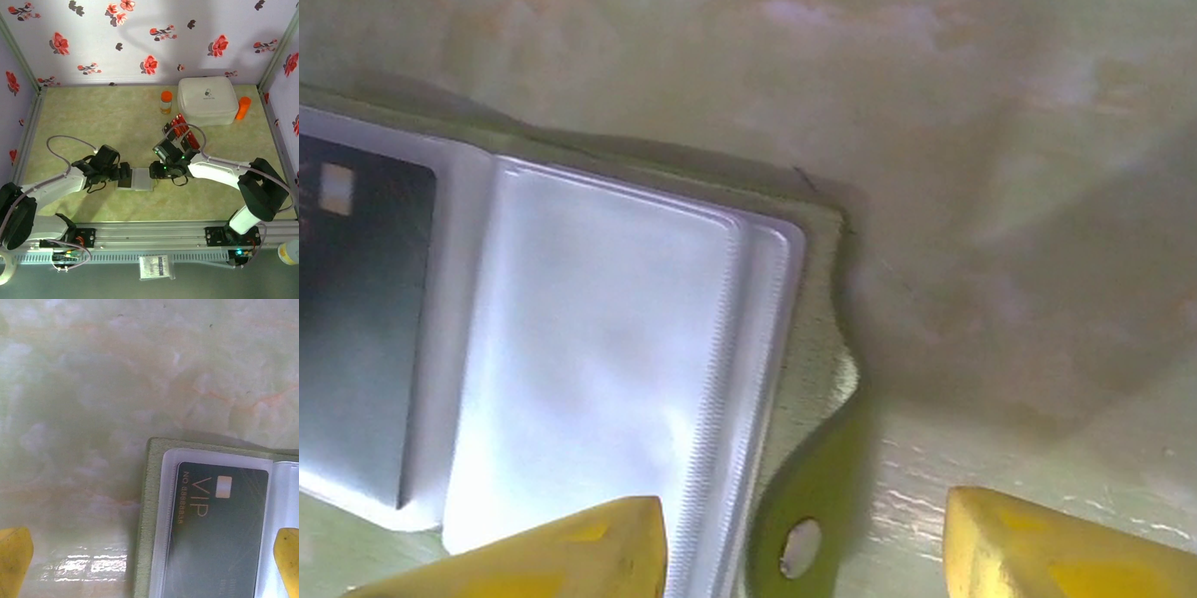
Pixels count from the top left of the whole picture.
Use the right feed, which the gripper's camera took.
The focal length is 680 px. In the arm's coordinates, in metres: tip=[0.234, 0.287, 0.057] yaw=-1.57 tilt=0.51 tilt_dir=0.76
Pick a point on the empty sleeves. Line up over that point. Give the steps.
Empty sleeves: at (606, 365)
Where the gripper would land: (882, 427)
Offset right in the picture ≈ -0.057 m
Offset up in the picture ≈ 0.012 m
Picture right, in the arm's axes = (cos(yaw), sin(yaw)) = (cos(-1.57), sin(-1.57)) = (0.001, -1.000)
Picture up, in the arm's axes = (-sin(yaw), cos(yaw)) = (1.000, 0.001)
Move = offset right × picture right + offset up × picture up = -0.057 × (0.001, -1.000) + 0.012 × (1.000, 0.001) = (0.012, 0.057) m
New position = tip + move = (0.234, 0.287) + (0.012, 0.057) = (0.246, 0.344) m
Length of the move = √(0.012² + 0.057²) = 0.058 m
Lined up to begin with (within 0.02 m)? 0.058 ≥ 0.02, so no
